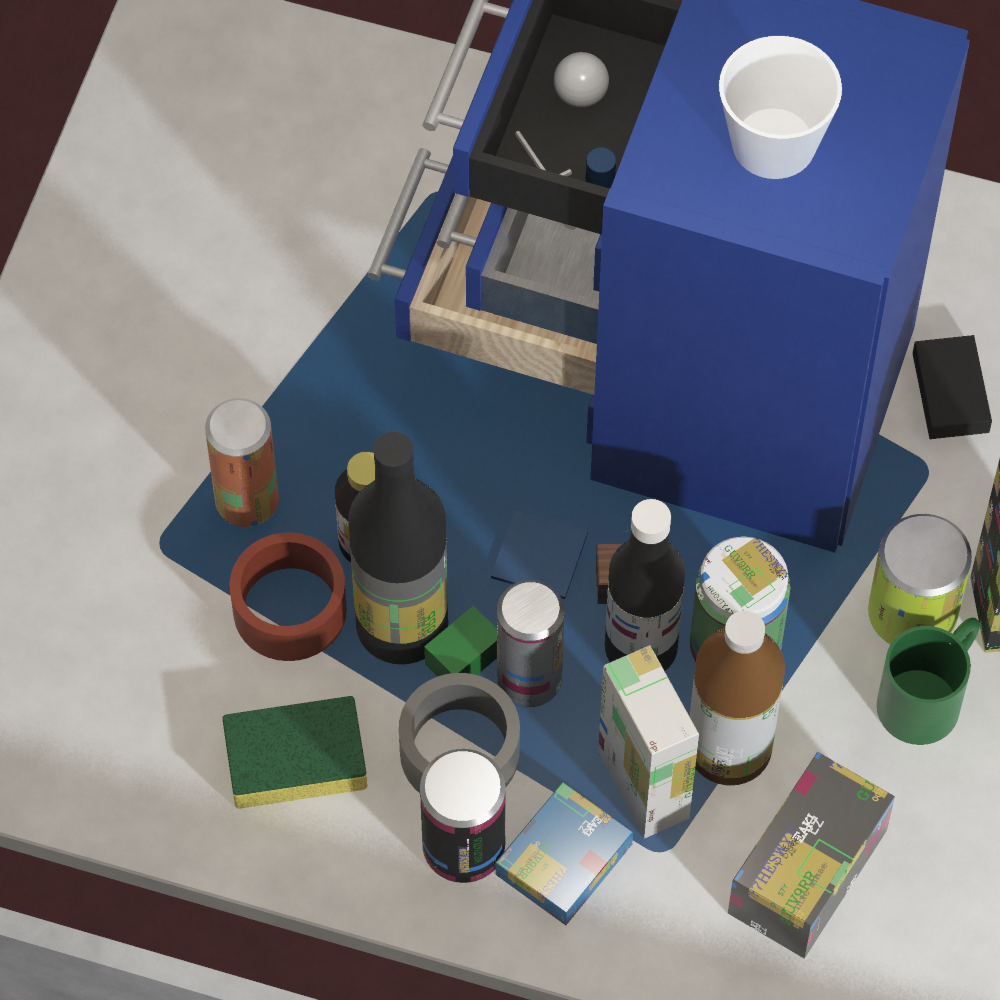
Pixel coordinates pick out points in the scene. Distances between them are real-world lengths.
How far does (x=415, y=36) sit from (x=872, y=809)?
86.0 cm

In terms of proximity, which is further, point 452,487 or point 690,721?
point 452,487

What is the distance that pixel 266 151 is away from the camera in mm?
3378

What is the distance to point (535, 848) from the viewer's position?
119.87 inches

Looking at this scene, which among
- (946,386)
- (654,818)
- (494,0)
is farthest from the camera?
(494,0)

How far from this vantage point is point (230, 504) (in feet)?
10.401

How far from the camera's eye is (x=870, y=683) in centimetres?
314.2

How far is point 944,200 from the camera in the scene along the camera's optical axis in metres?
3.355

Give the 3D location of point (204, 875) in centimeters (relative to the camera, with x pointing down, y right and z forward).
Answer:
(29.8, -23.5, 306.4)

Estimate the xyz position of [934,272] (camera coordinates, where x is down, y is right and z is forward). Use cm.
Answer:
(-19.6, 37.4, 332.2)

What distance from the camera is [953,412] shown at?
3.233 m

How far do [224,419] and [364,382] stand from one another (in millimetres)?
203

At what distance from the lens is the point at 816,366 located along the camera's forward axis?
2.943 meters

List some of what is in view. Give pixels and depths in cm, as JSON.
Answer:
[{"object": "cylinder", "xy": [601, 167], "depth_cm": 292.1}, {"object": "sponge", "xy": [295, 752], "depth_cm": 307.6}]

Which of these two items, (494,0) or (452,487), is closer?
(452,487)

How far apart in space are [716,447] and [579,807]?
0.311 metres

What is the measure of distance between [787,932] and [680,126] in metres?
0.636

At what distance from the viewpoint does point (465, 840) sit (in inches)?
117.28
